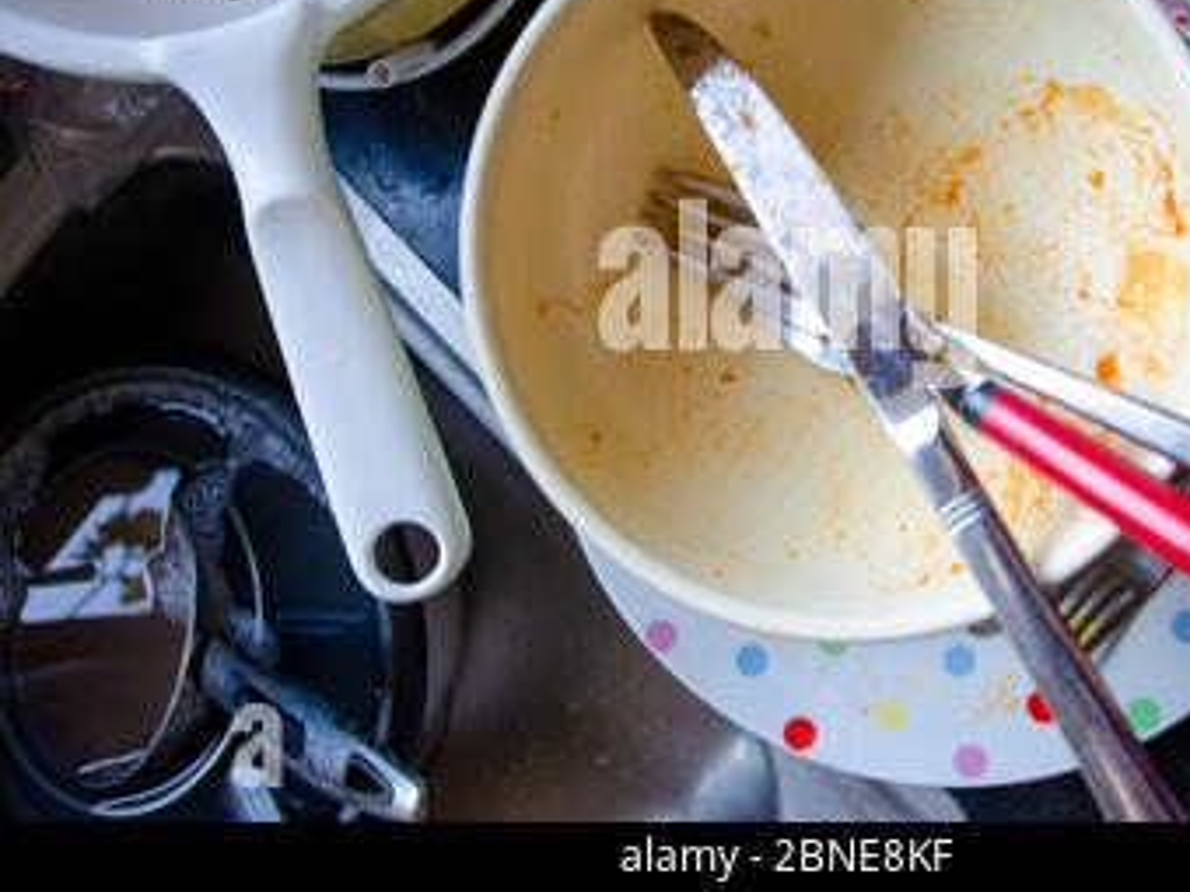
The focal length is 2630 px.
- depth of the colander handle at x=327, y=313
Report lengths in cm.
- It's roughly 58.8 centimetres from the lens.
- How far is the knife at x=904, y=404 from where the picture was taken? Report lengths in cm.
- 58.1 centimetres, roughly.
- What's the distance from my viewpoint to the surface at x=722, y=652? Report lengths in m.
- It's about 0.649 metres away.
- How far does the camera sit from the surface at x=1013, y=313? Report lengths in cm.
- Its depth is about 64.6 centimetres.
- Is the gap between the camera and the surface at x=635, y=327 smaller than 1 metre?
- yes
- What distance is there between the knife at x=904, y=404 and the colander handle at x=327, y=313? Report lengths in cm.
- roughly 13.1 centimetres
